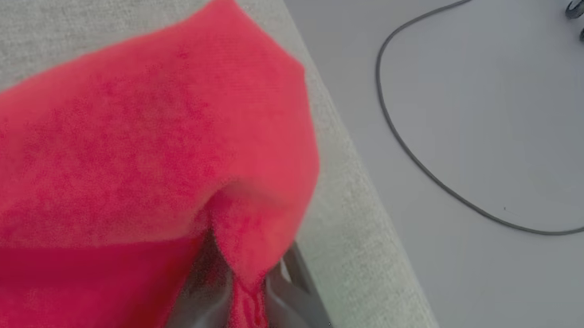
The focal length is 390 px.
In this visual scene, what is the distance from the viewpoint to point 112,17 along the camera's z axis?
0.649ft

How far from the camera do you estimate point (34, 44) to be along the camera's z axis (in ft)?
0.580

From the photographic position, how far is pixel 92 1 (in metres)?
0.199

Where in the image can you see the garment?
[33, 213]

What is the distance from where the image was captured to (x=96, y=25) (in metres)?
0.192

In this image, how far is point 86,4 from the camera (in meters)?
0.197
